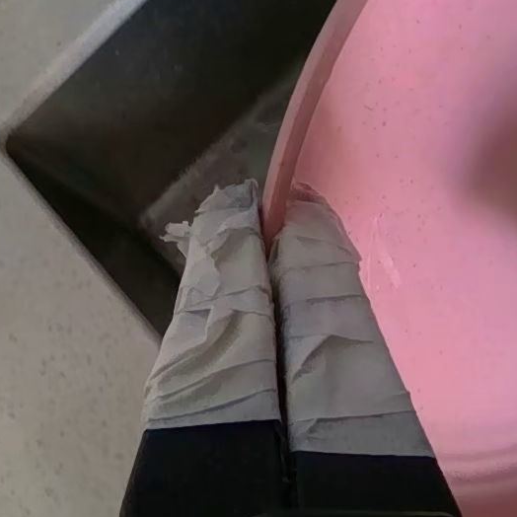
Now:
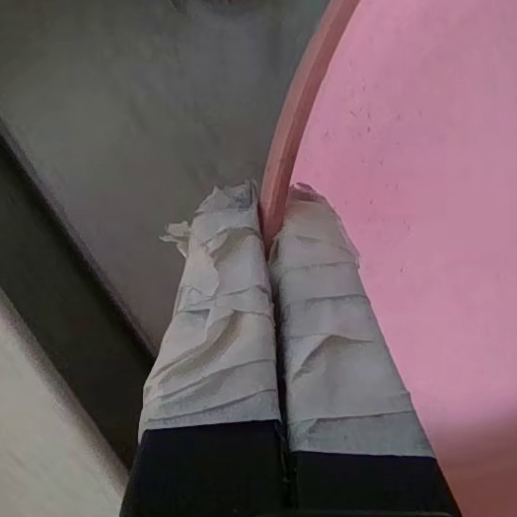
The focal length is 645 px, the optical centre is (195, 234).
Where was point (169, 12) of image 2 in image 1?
hidden
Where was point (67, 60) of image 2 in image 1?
hidden
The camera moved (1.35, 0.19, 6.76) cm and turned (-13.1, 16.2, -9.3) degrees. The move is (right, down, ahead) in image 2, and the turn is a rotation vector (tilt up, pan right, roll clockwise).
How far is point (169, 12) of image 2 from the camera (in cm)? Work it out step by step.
Match in image 1: hidden, so can't triangulate
Depth ≈ 53.5 cm
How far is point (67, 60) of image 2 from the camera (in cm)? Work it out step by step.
Match in image 1: hidden, so can't triangulate
Depth ≈ 53.0 cm
